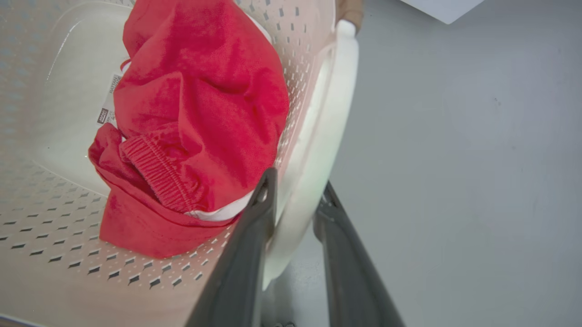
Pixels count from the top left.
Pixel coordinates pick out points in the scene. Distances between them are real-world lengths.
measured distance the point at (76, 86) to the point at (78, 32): 6.5 cm.
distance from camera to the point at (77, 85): 24.1 cm.
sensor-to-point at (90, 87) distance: 24.3 cm.
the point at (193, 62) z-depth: 16.6 cm.
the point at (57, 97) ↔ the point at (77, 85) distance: 2.5 cm.
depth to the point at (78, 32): 24.3 cm.
